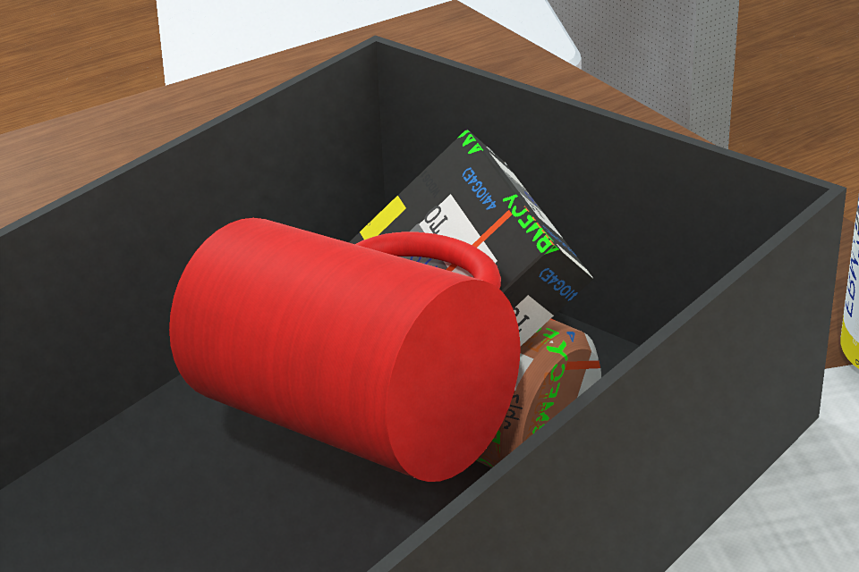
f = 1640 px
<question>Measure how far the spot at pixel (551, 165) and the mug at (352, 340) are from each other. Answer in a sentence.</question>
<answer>The distance separating the spot at pixel (551, 165) and the mug at (352, 340) is roughly 0.241 m.</answer>
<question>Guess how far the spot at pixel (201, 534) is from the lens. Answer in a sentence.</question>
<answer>The spot at pixel (201, 534) appears at a camera distance of 0.686 m.</answer>
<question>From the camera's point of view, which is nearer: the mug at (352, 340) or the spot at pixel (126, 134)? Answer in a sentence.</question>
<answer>Of the mug at (352, 340) and the spot at pixel (126, 134), the shallower in depth is the mug at (352, 340).</answer>
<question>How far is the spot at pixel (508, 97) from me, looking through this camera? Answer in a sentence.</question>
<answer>The z-distance from the camera to the spot at pixel (508, 97) is 0.772 m.</answer>
